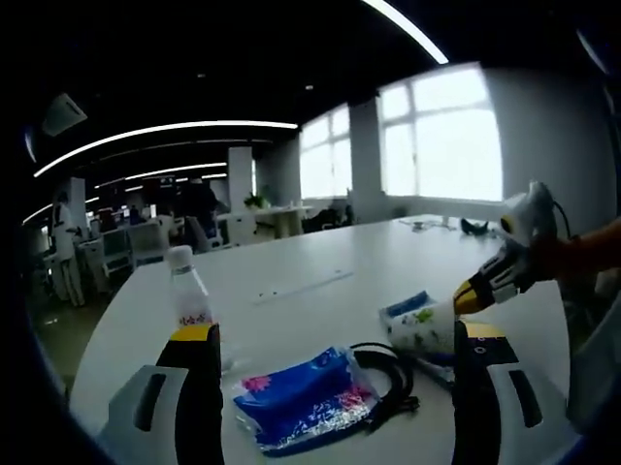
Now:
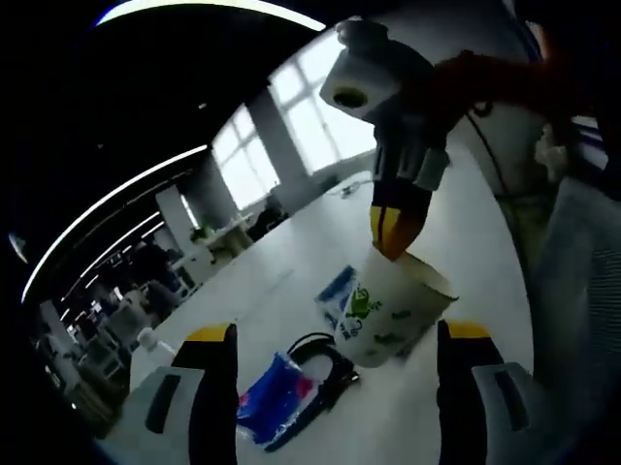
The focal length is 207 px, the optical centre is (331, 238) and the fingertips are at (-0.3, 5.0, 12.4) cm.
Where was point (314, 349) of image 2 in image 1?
[374, 361]
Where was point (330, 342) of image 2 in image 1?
[391, 359]
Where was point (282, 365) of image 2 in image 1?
[345, 362]
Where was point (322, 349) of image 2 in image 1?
[383, 364]
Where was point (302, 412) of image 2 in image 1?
[342, 424]
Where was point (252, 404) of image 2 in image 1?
[275, 394]
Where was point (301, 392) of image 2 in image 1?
[350, 402]
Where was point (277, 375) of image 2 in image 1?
[334, 374]
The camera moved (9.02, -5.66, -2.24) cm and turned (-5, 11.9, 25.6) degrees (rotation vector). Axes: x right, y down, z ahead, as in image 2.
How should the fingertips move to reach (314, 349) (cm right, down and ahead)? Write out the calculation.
Match in image 1: (374, 361)
Lens distortion: too large to triangulate
Estimated depth ≈ 28.7 cm
Right of the camera ≈ -2.6 cm
Down from the camera ≈ 17.3 cm
Offset = (right, down, depth) - fingertips = (-2.6, 17.3, 28.7) - (-0.3, 5.0, 12.4) = (-2.3, 12.3, 16.3) cm
Between the fingers? no
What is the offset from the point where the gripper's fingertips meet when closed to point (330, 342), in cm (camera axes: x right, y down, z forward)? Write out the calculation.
Match in image 1: (391, 359)
Lens distortion: too large to triangulate
Estimated depth ≈ 28.9 cm
Right of the camera ≈ -0.2 cm
Down from the camera ≈ 16.1 cm
Offset = (right, down, depth) - fingertips = (-0.2, 16.1, 28.9) - (-0.3, 5.0, 12.4) = (0.1, 11.1, 16.5) cm
Between the fingers? no
